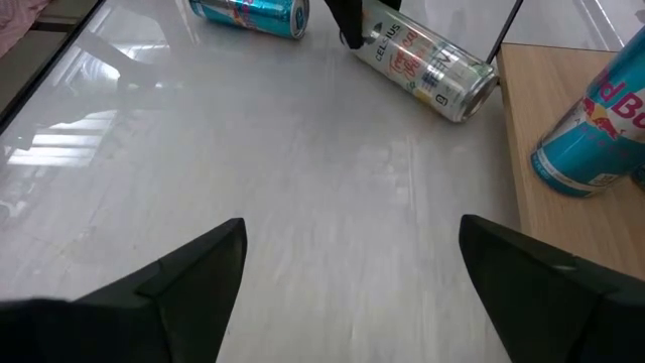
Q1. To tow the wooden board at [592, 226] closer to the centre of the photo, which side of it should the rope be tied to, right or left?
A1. Left

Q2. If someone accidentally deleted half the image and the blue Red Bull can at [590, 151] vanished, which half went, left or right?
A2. Right

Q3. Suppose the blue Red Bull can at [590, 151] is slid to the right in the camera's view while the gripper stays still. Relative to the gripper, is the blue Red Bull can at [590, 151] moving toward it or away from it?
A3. Away from it

